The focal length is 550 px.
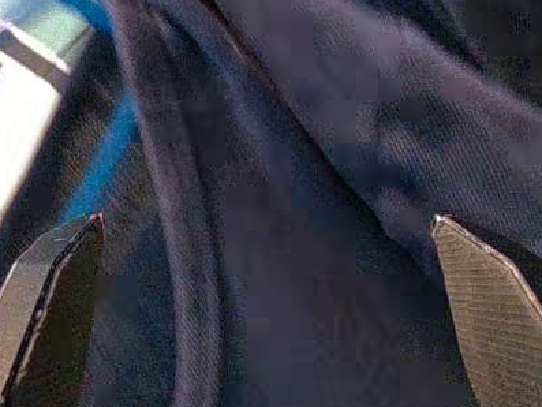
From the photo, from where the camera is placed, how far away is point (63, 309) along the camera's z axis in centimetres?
8.2

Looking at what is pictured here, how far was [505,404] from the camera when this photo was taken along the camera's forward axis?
90 millimetres

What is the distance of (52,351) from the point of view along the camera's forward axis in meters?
0.078

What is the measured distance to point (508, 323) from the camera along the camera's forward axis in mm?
88

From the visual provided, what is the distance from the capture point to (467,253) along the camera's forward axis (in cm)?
10.4

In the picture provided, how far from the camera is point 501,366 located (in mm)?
91

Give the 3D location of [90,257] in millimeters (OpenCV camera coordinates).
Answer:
(-32, 10, 98)

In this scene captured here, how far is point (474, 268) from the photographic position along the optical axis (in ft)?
0.328

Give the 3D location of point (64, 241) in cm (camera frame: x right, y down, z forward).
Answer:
(-3.5, 0.6, 9.2)

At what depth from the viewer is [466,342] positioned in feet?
0.341

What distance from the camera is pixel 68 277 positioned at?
0.086m

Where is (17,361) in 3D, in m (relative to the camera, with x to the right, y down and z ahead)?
(-0.032, 0.020, 0.069)
